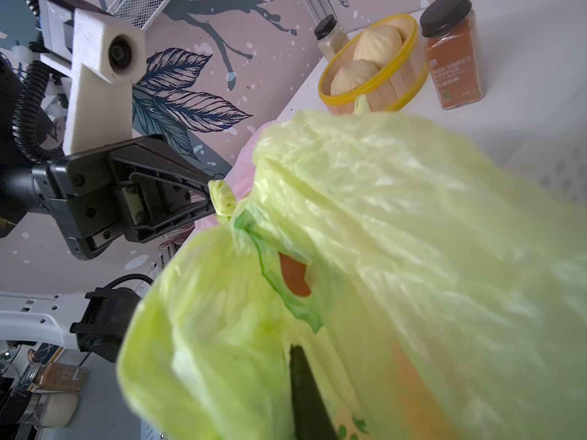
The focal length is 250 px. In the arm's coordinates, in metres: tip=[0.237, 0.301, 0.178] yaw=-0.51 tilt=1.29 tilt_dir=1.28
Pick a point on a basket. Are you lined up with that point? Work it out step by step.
Basket: at (390, 89)
Where the gripper would land if lowered straight down: (413, 415)
Error right in the image ~ 0.102 m (measured parallel to the ground, though from here the point appears left of the landing spot)
Error up in the image ~ 0.339 m
Image right, in the arm's axes = (cos(yaw), sin(yaw)) = (cos(-0.51), sin(-0.51)) = (0.873, -0.488)
Image up, in the arm's axes = (-sin(yaw), cos(yaw)) = (0.488, 0.873)
Move = error right * image right + error up * image up = 0.102 * (0.873, -0.488) + 0.339 * (0.488, 0.873) = (0.254, 0.246) m
Target = tip + move = (0.237, 0.301) + (0.254, 0.246) = (0.491, 0.547) m
Distance to move = sqrt(0.254**2 + 0.246**2) = 0.354 m
Lined up (within 0.02 m)? 0.354 >= 0.02, so no
